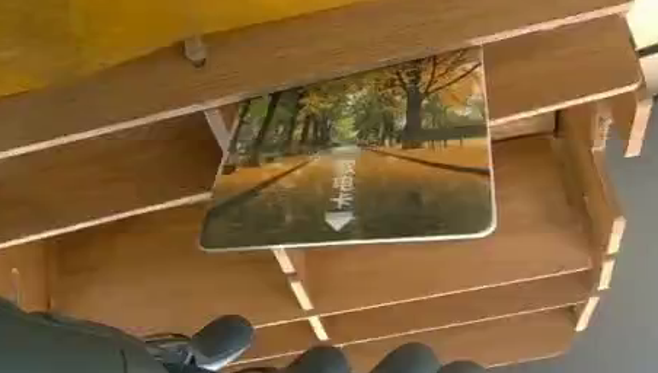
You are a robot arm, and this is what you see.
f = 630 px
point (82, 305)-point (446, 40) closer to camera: Point (446, 40)
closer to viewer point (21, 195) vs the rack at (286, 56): The rack at (286, 56)
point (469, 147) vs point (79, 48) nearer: Point (469, 147)
